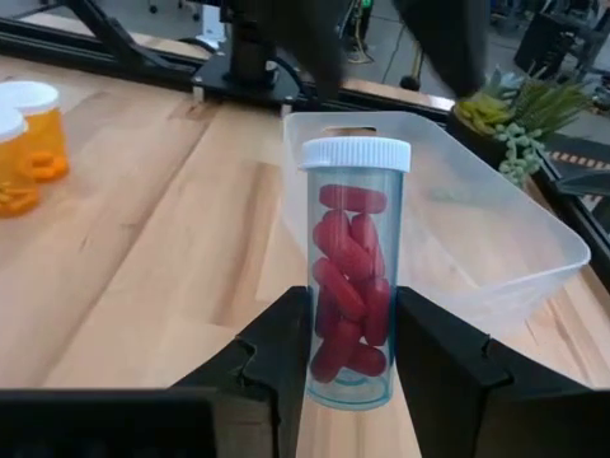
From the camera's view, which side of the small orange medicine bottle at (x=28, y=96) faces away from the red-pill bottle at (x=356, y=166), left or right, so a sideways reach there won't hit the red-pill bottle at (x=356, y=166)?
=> Left
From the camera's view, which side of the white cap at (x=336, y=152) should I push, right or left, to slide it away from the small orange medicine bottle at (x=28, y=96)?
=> Left
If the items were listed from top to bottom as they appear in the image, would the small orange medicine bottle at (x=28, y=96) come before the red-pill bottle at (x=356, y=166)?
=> Yes
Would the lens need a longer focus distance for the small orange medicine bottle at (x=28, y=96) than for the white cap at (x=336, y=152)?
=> Yes
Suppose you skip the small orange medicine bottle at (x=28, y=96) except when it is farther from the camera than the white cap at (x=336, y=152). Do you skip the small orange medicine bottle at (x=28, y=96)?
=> No
